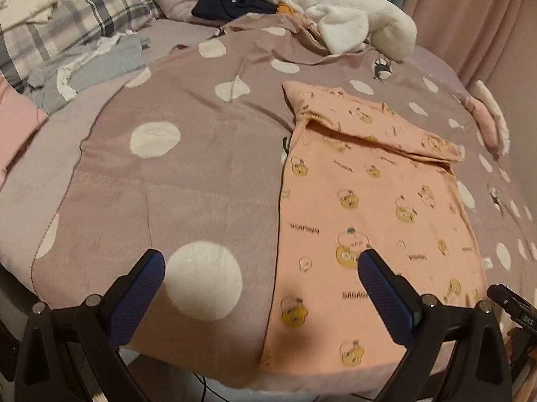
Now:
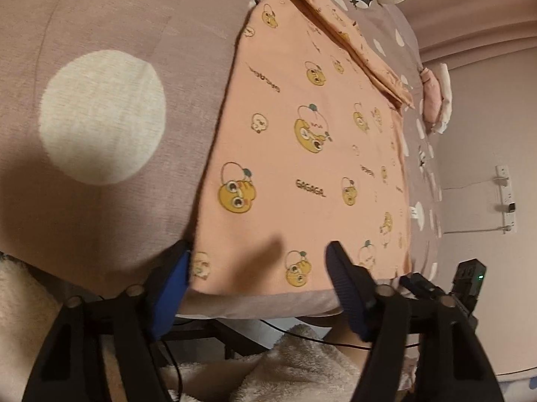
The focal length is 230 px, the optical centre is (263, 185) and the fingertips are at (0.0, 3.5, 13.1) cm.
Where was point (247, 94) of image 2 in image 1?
[292, 247]
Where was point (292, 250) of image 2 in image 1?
[345, 342]
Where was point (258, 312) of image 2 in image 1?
[330, 387]
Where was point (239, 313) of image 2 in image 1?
[314, 388]
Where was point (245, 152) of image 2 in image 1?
[296, 288]
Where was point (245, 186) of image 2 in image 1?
[298, 309]
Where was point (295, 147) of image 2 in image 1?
[338, 270]
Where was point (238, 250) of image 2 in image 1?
[299, 349]
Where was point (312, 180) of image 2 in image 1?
[357, 288]
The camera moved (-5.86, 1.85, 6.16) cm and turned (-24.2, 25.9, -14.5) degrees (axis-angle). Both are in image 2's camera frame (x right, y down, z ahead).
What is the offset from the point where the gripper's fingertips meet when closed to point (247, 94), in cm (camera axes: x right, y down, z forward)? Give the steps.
Same point in image 1: (292, 247)
Lens distortion: small
Corrected for the turn = (292, 247) rotated by (24.2, -25.9, 14.5) degrees = (181, 140)
Parallax in x = 181 - 247 = -66 px
Pixels from centre = 181 - 263 = -82 px
Depth = (focal length * move right - pixels from centre * move ahead) / parallax = (230 * (-5.86) - (-82) * 6.16) / (-66) = (-1347.8 - (-505.12)) / (-66) = -842.68 / (-66) = 12.8 cm
Right of the camera ≈ -1.0 cm
Down from the camera ≈ -5.4 cm
Offset = (right, down, depth) - fingertips = (-1.0, -5.4, 12.8) - (0.0, 3.5, 13.1) = (-1.0, -8.9, -0.3) cm
Between the fingers? no
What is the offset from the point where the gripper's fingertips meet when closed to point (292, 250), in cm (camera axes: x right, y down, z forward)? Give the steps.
Same point in image 1: (345, 342)
Lens distortion: too large to triangulate
Depth by eye ≈ 14.1 cm
Right of the camera = (x - centre x) * depth / focal length = (292 - 263) * 14.1 / 230 = 1.8 cm
Down from the camera = (y - centre y) * depth / focal length = (250 - 185) * 14.1 / 230 = 4.0 cm
Offset = (right, down, depth) - fingertips = (1.8, 4.0, 14.1) - (0.0, 3.5, 13.1) = (1.8, 0.5, 1.0) cm
Between the fingers? maybe
